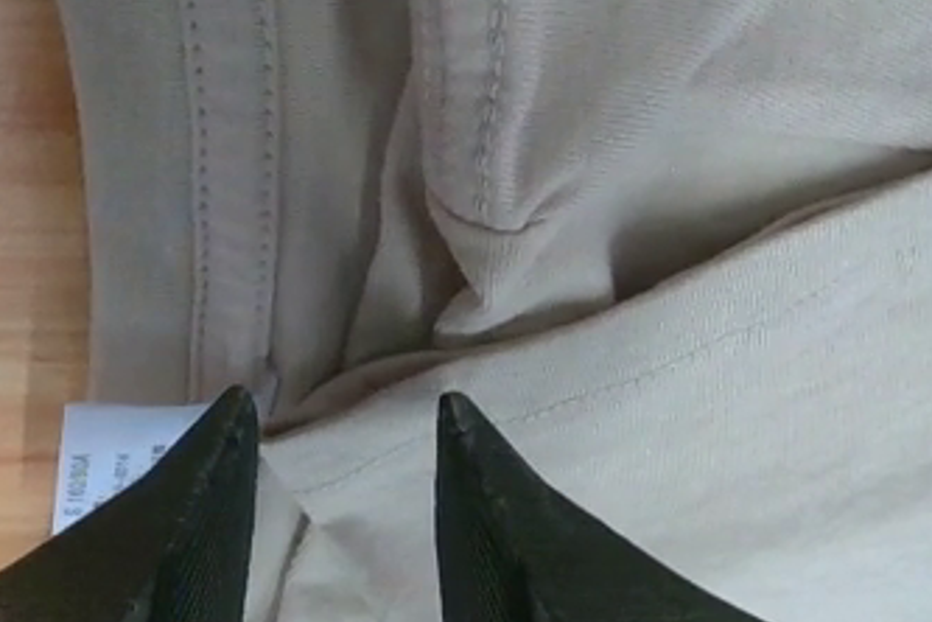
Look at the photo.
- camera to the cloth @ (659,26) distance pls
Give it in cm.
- 12.2 cm
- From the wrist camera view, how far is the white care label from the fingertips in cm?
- 3.2 cm
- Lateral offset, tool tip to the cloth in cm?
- 3.5 cm to the right
